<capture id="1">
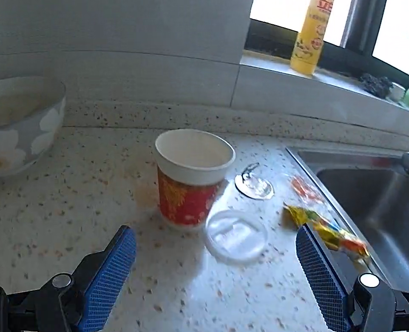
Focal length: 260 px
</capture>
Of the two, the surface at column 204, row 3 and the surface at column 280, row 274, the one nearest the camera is the surface at column 280, row 274.
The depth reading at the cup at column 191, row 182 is 22.2cm.
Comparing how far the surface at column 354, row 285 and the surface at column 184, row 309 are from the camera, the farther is the surface at column 184, row 309.
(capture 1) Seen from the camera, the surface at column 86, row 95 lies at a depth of 39.2cm.
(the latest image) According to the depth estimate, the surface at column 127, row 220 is 26.5cm from the camera.
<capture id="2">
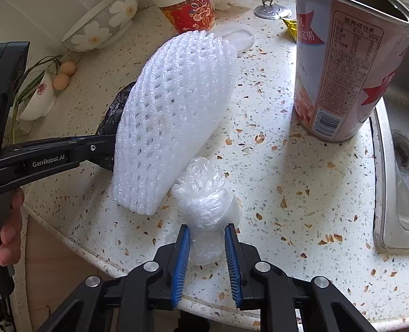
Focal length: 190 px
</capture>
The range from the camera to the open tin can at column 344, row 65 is 6.4cm.
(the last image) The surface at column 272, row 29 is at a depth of 19.5cm.
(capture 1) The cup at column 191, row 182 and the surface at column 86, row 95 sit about 28.3cm from each other.
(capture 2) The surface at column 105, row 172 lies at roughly 20.0cm from the camera.
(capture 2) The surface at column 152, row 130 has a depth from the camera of 12.0cm.
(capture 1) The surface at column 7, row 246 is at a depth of 19.5cm.
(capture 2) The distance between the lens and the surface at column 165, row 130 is 12.2cm.
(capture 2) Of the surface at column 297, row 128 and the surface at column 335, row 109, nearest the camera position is the surface at column 335, row 109.
